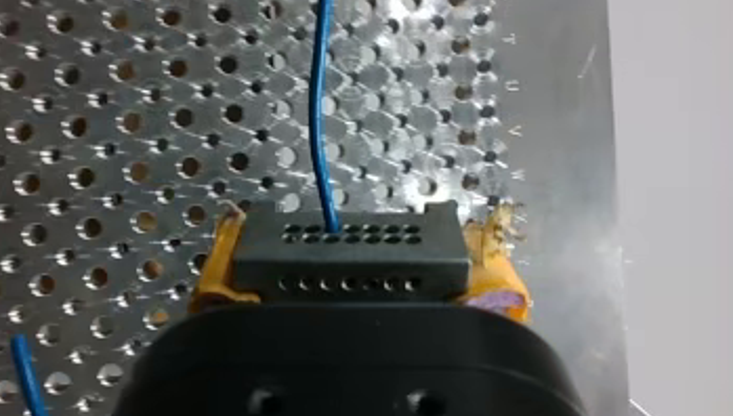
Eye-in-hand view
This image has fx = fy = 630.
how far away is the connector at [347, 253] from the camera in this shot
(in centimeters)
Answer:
11.7 centimeters
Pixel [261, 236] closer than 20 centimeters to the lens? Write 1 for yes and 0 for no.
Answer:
1
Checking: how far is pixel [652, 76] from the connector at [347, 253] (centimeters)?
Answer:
24.4 centimeters
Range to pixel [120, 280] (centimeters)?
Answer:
25.1 centimeters
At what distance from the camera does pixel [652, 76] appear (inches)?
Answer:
12.0 inches
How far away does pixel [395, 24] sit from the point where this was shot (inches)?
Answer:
10.5 inches
